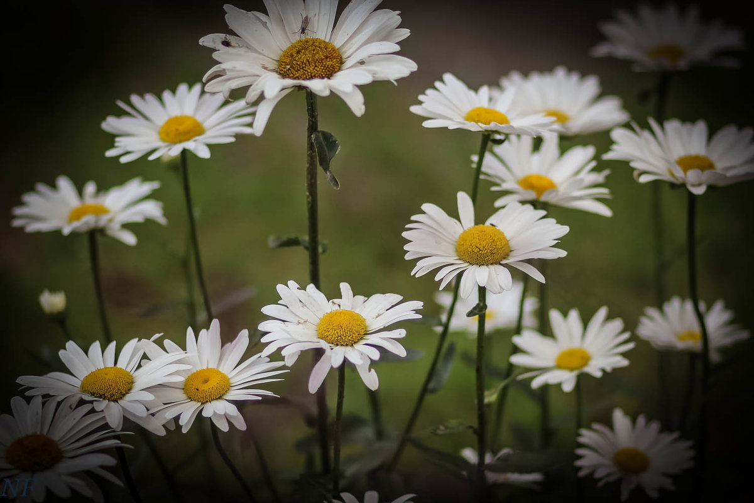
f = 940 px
Q1. Depth to the yellow pollen disc at pixel [310, 60], please.
A1. 12.2 inches

Q2. Given the daisy flower at pixel [109, 381] and the green stem at pixel [195, 236], return the one farther from the camera.
A2. The green stem

Q3. What length does the daisy flower at pixel [109, 381] have?
A3. 2.1 inches

